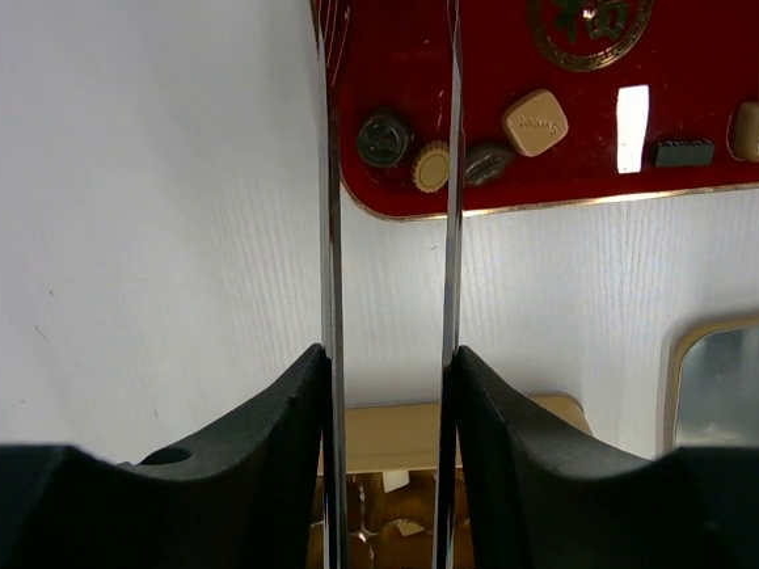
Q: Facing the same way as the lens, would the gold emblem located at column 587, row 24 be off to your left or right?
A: right
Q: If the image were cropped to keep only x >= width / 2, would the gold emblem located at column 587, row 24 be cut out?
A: no
